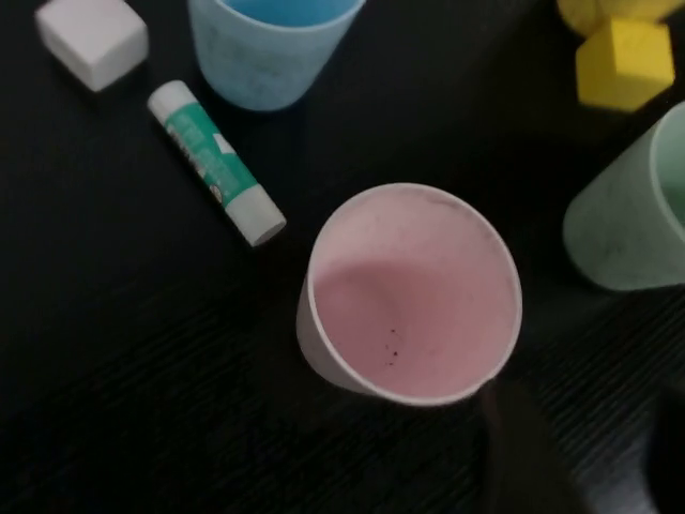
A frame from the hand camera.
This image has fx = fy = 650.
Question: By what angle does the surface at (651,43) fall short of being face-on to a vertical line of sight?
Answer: 2 deg

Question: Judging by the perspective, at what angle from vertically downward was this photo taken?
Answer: 23 deg

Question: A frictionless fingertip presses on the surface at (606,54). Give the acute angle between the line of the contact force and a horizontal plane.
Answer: 5 deg

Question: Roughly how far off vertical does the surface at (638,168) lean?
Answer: 4 deg

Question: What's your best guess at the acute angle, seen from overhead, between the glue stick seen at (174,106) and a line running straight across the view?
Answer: 53 deg

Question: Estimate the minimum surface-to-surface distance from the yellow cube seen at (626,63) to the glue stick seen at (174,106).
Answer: 20.1 cm

